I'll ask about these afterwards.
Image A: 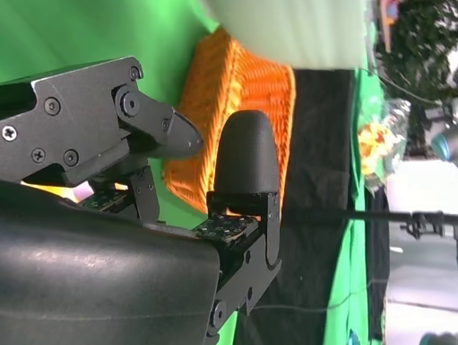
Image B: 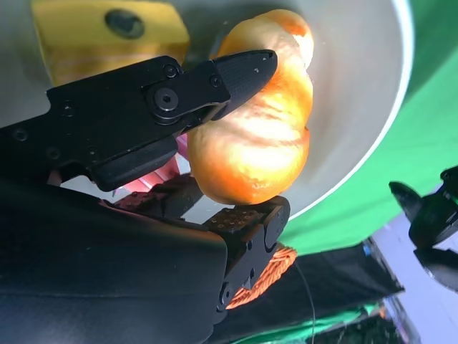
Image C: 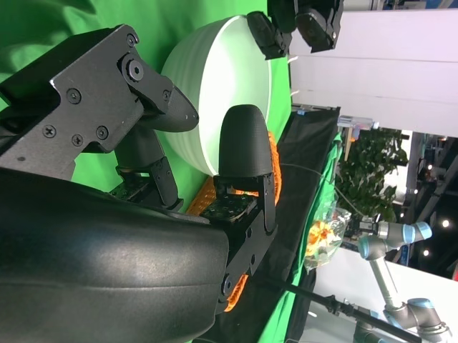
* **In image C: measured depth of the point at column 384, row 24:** 2173 millimeters
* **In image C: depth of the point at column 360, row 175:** 4836 millimeters
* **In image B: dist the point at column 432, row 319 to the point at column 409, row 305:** 197 millimeters
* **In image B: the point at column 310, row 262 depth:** 1013 millimeters
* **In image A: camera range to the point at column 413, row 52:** 4584 millimeters
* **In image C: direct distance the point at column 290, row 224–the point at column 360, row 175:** 4282 millimeters
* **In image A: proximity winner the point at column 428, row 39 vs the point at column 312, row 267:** the point at column 312, row 267
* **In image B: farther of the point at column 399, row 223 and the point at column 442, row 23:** the point at column 399, row 223
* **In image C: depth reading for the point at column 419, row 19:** 2056 millimeters
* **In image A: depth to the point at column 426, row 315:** 1717 millimeters
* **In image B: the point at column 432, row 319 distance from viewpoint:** 2264 millimeters
